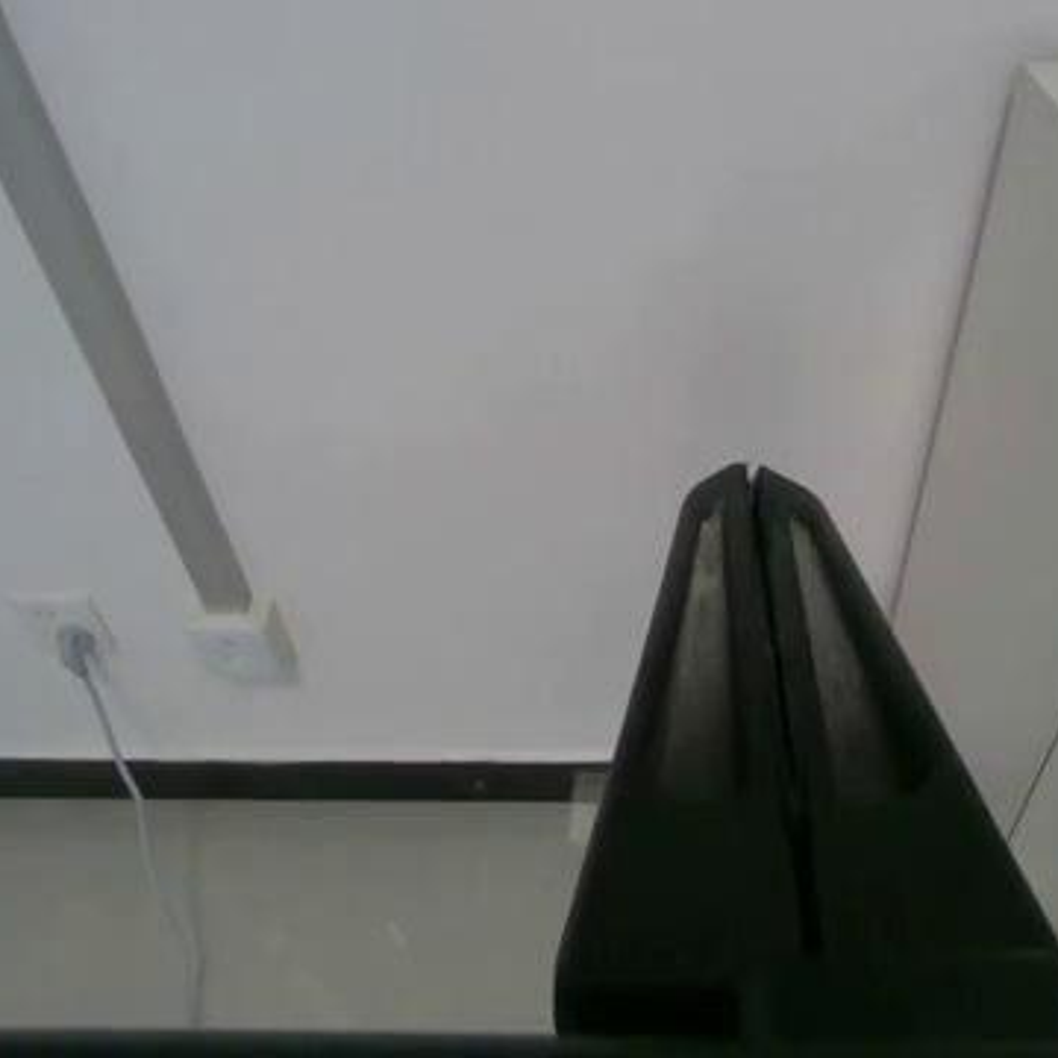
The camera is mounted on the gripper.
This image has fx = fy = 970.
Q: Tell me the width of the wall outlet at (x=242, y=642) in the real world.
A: A gripper closing on the wall outlet at (x=242, y=642) needs an opening of about 2.9 in.
